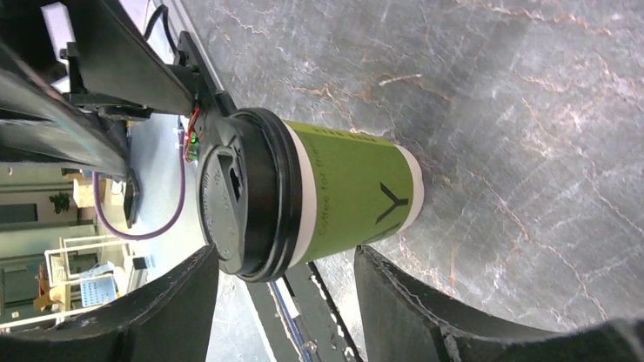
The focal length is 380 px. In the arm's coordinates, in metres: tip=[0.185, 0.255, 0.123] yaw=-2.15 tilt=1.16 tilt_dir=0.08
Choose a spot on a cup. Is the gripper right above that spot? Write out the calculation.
Cup: at (311, 191)
Where the gripper would land: (453, 229)
Error right in the image ≈ -0.005 m
Error up in the image ≈ 0.024 m
Image right, in the arm's axes = (cos(yaw), sin(yaw)) = (cos(-2.15), sin(-2.15)) = (-0.547, -0.837)
Image up, in the arm's axes = (-sin(yaw), cos(yaw)) = (0.837, -0.547)
Move = error right * image right + error up * image up = -0.005 * (-0.547, -0.837) + 0.024 * (0.837, -0.547) = (0.023, -0.009) m
Target = tip + move = (0.185, 0.255) + (0.023, -0.009) = (0.208, 0.246) m
Distance to move = sqrt(0.023^2 + (-0.009)^2) = 0.025 m
Lined up (within 0.02 m)? 0.025 >= 0.02, so no
